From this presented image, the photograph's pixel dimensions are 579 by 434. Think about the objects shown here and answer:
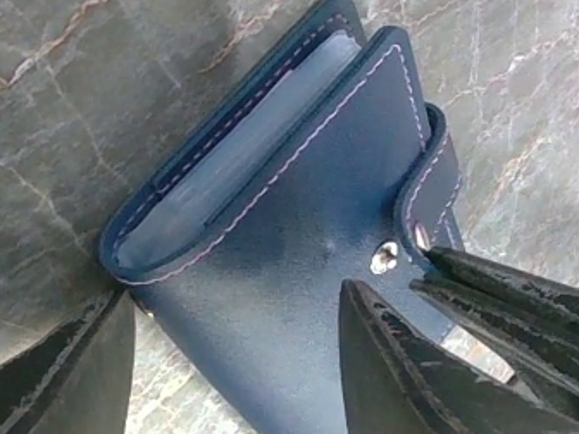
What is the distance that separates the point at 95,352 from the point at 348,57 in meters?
0.08

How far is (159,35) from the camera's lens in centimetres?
13.1

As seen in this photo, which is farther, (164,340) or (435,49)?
(435,49)

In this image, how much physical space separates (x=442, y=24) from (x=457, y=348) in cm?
13.7

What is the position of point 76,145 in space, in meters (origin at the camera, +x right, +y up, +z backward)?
(-0.037, 0.013, -0.128)

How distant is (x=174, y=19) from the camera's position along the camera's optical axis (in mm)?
132

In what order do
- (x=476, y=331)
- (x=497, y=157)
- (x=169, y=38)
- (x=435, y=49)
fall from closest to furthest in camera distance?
1. (x=169, y=38)
2. (x=476, y=331)
3. (x=435, y=49)
4. (x=497, y=157)

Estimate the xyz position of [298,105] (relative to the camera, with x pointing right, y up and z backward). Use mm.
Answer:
(2, 22, -148)

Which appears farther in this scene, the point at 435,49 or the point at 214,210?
the point at 435,49

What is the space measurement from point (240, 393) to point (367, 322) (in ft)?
0.19

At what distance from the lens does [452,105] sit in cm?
21.0

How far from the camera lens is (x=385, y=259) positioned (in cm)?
17.6

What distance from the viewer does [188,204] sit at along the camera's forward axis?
14.2 cm

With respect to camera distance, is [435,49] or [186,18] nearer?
[186,18]

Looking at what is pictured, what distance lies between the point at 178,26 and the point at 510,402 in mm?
85

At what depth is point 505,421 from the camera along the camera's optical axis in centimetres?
8.2

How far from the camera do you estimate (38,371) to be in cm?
9.5

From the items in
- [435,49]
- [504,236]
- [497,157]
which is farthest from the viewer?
[504,236]

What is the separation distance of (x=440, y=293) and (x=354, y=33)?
6.0 centimetres

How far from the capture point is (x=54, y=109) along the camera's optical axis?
122mm

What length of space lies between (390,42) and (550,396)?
8.7 centimetres

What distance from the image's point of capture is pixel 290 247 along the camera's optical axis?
6.01 inches

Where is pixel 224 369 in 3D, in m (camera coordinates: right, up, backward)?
(-0.014, -0.032, -0.159)
